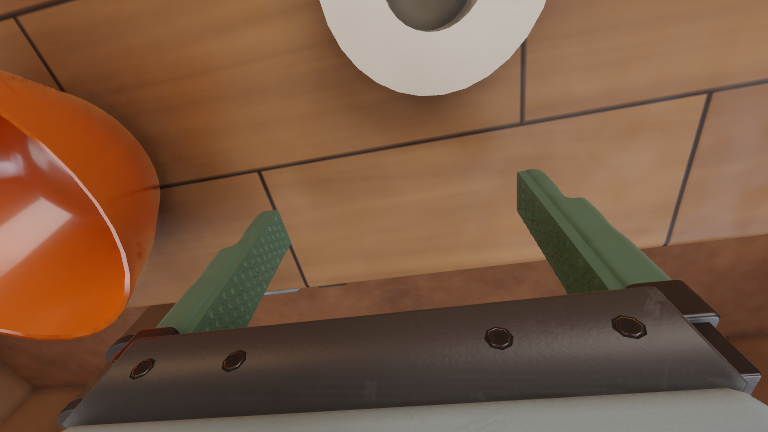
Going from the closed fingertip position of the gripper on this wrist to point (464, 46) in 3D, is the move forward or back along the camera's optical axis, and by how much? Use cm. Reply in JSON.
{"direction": "back", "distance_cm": 3.4}

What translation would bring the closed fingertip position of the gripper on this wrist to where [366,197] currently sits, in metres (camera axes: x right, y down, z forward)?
(-0.015, -0.007, 0.029)

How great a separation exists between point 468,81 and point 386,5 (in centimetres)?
4.0

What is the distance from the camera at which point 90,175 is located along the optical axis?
115 mm

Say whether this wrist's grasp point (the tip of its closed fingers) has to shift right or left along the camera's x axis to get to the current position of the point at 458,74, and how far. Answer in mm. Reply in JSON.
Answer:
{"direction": "right", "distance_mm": 23}

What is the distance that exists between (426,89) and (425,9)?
0.124 feet

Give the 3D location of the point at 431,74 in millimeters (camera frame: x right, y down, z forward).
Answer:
(18, -54, 124)

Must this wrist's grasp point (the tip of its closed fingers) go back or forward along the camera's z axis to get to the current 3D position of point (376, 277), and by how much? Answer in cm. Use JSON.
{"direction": "forward", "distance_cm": 6.0}

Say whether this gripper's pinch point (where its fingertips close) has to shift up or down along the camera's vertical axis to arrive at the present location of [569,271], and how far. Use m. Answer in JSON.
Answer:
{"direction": "down", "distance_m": 0.019}

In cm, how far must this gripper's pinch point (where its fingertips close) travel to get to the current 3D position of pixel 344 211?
4.5

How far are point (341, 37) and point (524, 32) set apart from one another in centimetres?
6.6

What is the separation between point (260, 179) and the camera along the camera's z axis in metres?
0.180

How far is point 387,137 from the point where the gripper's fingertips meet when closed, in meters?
0.039

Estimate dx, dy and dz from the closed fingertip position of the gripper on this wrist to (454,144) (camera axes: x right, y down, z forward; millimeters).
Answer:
(31, -33, 11)

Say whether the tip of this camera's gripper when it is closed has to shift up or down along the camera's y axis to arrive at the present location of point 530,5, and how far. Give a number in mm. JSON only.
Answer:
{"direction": "up", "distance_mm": 69}

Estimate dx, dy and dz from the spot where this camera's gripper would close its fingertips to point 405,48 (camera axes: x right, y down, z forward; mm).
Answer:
(3, -59, -33)

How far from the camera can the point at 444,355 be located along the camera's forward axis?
5.5cm

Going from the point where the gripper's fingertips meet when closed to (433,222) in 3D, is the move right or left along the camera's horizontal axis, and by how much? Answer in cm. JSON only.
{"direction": "right", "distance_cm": 2.4}

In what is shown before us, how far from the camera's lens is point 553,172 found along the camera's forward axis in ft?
0.553

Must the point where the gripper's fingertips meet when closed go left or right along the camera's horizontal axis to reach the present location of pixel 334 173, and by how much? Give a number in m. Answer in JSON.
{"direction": "left", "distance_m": 0.032}
